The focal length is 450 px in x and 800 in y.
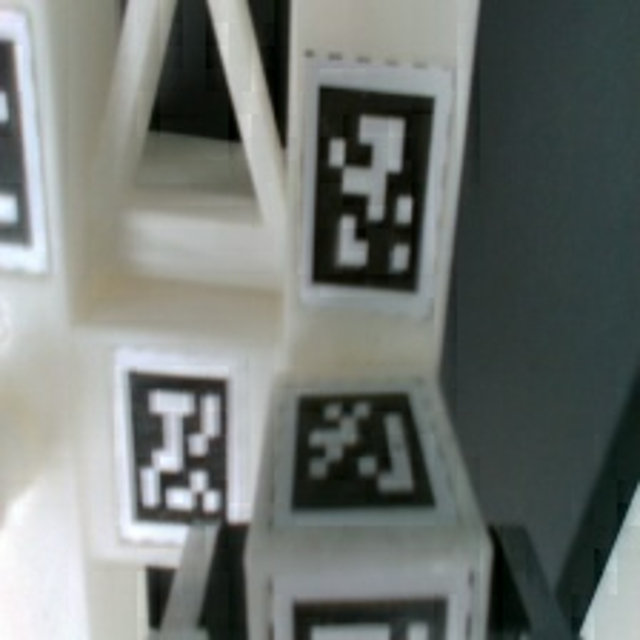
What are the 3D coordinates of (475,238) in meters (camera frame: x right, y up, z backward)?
(0.062, 0.018, -0.186)

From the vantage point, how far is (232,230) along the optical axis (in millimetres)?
112

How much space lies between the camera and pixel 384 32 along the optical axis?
0.089m

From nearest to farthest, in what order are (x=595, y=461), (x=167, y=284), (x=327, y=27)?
(x=327, y=27), (x=167, y=284), (x=595, y=461)

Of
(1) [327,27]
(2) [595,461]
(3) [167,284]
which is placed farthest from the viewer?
(2) [595,461]

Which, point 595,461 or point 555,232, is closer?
point 555,232

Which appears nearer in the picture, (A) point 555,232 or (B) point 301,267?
(B) point 301,267

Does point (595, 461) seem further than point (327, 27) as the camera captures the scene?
Yes

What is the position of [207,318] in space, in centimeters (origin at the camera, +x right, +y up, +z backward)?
(-2.9, 0.0, -11.1)

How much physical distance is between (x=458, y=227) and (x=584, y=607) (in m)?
0.135

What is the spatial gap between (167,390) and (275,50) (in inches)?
3.67

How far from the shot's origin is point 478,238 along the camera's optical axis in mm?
186

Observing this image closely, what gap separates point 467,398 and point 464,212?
4.8 centimetres

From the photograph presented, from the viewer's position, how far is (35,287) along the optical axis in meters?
0.106

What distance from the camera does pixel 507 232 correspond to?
0.186m

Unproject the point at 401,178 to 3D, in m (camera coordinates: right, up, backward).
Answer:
(0.016, 0.016, -0.095)

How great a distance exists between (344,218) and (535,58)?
115 millimetres

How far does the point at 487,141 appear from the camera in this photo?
17.8cm

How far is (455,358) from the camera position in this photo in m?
0.198

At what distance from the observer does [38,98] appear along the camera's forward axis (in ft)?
0.319

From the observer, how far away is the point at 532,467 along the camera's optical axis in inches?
8.27

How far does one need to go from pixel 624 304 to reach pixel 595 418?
0.032 metres

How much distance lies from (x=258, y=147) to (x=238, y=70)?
0.035ft
